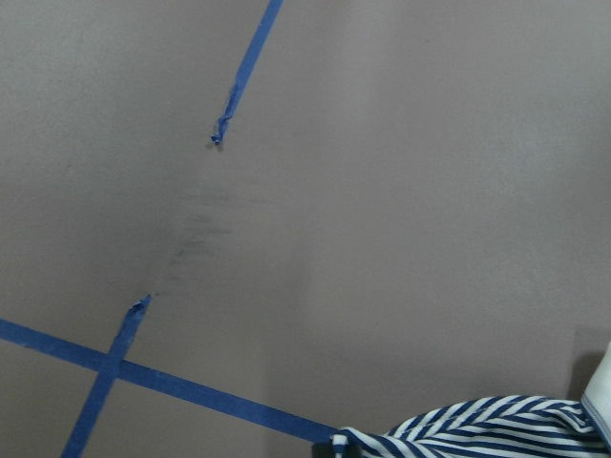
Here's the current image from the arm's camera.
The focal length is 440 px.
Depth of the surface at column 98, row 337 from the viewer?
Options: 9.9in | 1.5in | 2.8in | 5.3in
9.9in
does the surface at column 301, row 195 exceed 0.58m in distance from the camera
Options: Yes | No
No
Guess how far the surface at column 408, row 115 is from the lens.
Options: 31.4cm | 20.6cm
31.4cm
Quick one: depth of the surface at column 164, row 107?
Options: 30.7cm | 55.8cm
30.7cm
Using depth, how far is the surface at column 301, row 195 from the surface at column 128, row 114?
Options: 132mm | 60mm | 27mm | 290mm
132mm
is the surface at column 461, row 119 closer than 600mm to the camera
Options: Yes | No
Yes
